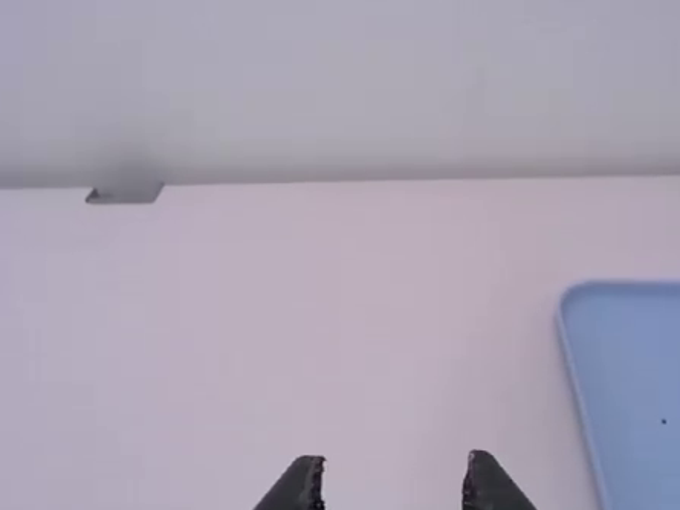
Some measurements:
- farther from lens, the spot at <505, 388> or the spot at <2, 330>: spot at <2, 330>
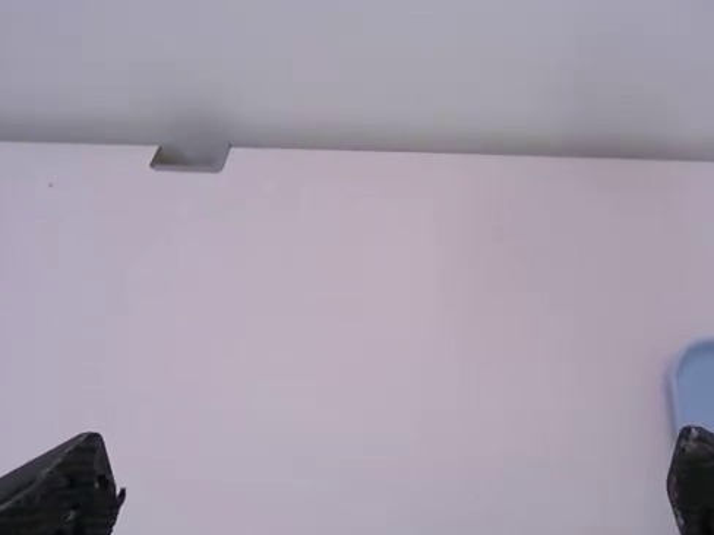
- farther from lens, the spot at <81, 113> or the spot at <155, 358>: spot at <81, 113>
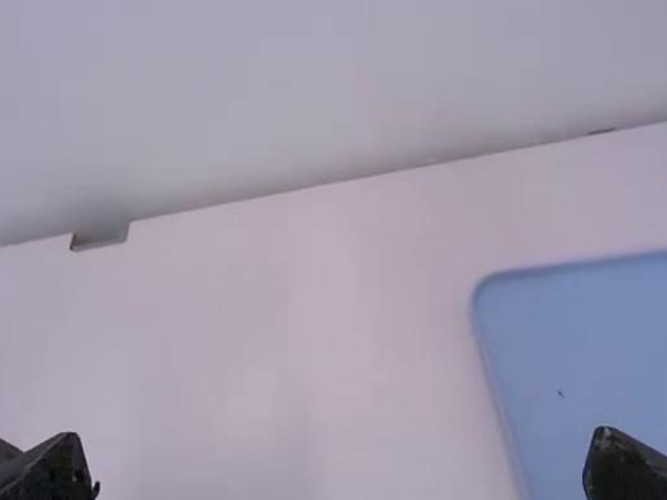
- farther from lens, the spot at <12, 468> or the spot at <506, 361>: spot at <506, 361>
